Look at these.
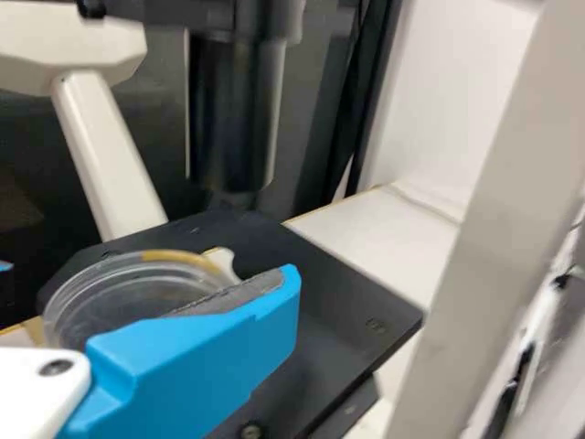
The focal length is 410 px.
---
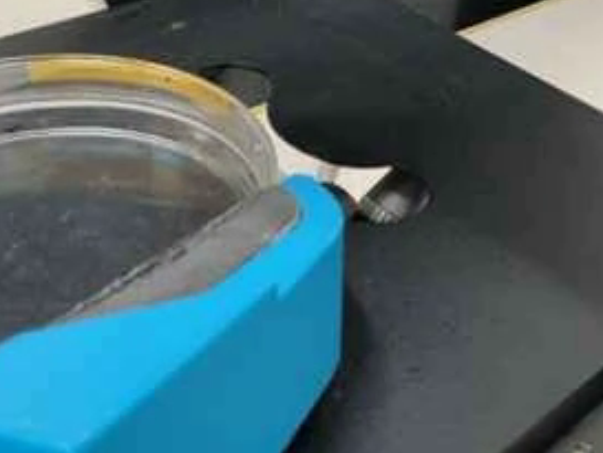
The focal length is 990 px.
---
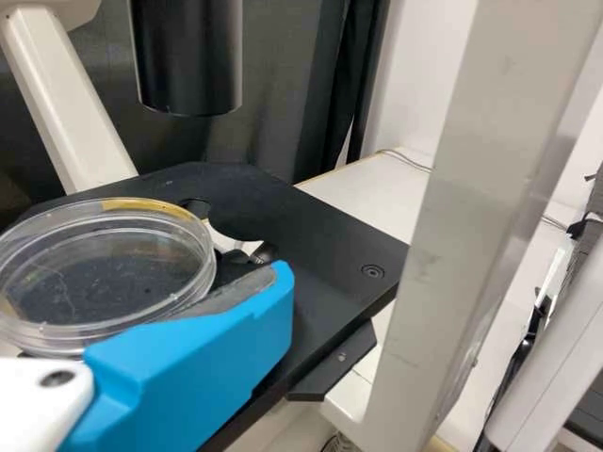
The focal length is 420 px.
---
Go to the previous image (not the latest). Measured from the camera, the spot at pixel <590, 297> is 19.9 cm away.
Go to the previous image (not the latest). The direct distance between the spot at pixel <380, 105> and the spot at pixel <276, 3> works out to 6.4 cm.
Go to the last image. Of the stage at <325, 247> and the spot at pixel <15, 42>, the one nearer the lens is the stage at <325, 247>.
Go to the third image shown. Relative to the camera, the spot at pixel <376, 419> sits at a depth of 15.2 cm.
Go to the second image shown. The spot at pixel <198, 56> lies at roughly 27.3 cm from the camera.
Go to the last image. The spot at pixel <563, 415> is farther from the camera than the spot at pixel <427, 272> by 3.3 cm.
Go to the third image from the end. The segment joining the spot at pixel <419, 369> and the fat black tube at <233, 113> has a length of 12.2 cm.
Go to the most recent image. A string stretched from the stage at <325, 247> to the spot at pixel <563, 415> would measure 12.9 cm.
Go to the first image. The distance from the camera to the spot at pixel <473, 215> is 11.3 cm.
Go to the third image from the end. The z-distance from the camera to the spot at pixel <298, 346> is 21.9 cm.
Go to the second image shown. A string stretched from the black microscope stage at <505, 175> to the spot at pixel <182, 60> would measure 9.5 cm.
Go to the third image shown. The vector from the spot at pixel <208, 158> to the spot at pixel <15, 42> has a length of 56.6 cm.
